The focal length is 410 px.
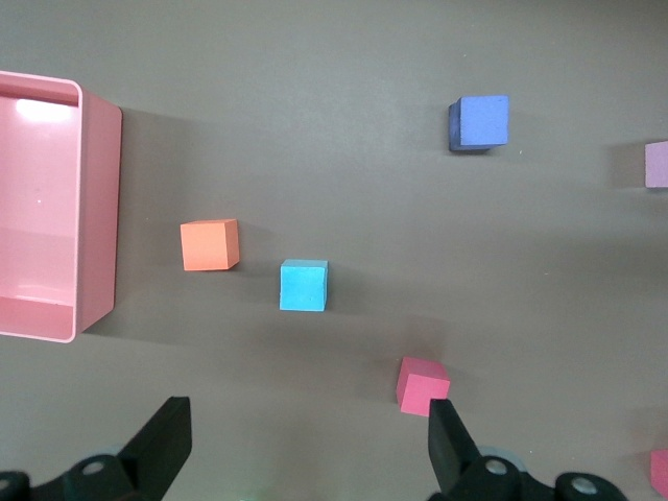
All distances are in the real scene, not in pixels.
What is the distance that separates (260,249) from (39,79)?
33.3 cm

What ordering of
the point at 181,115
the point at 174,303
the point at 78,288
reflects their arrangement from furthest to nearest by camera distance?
1. the point at 174,303
2. the point at 181,115
3. the point at 78,288

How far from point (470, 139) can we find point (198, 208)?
383mm

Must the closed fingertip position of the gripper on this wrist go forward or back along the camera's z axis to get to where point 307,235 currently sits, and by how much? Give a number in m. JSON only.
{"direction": "forward", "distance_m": 0.423}

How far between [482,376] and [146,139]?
60.6 cm

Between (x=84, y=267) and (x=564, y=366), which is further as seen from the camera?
(x=564, y=366)

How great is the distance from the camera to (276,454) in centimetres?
64.7

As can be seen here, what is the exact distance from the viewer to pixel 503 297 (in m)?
0.59

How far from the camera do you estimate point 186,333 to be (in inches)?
24.30

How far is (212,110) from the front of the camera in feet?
1.84

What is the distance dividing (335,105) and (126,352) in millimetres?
487

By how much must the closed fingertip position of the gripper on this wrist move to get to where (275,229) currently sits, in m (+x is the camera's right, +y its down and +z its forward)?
(-0.080, -0.100, 0.423)

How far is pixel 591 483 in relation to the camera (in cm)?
9.4

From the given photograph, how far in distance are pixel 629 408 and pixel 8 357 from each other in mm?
972

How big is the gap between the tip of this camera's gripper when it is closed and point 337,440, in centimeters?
53.0

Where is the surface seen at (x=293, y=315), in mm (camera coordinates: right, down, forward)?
(-65, 91, 608)

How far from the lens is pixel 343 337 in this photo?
2.008ft

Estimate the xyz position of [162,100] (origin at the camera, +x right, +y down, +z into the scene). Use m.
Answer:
(-0.244, -0.216, 0.561)

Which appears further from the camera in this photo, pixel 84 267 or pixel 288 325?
pixel 288 325

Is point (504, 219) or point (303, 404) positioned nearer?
point (504, 219)

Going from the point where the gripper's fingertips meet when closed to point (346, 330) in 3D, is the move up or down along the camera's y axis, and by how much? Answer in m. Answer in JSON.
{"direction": "down", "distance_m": 0.051}

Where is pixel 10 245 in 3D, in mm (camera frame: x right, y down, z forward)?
(-485, -14, 596)

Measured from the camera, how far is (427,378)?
55.1cm

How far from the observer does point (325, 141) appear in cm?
56.5

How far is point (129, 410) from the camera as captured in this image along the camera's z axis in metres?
0.64

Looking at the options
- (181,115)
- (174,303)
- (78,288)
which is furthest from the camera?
(174,303)

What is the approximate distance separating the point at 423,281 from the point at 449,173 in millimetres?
158
